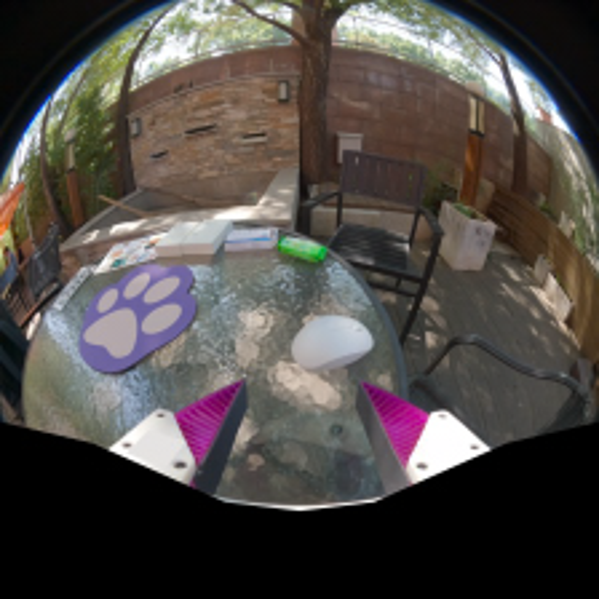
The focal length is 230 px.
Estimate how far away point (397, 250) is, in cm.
108.6
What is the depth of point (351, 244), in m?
1.112
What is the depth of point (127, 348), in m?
0.258
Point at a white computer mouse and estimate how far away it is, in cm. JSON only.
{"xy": [332, 340], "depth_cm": 24.1}
